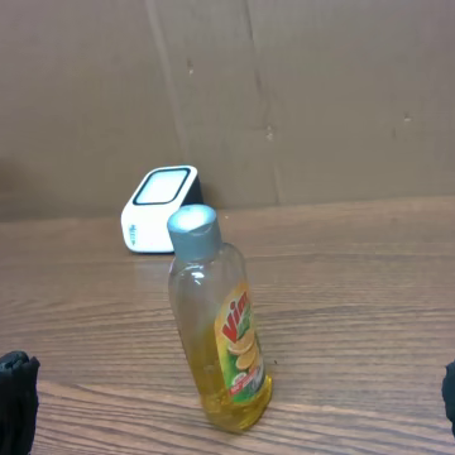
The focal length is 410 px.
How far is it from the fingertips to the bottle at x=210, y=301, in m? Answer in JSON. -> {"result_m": 0.162}
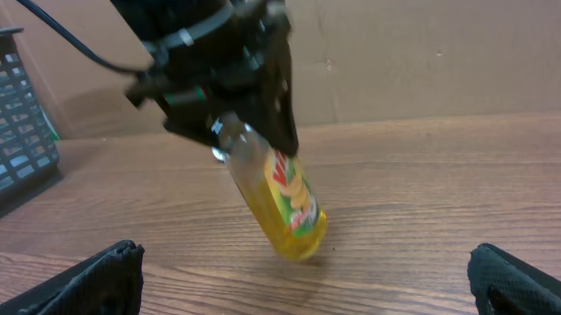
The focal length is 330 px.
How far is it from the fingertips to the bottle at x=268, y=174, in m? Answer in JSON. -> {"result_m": 0.152}
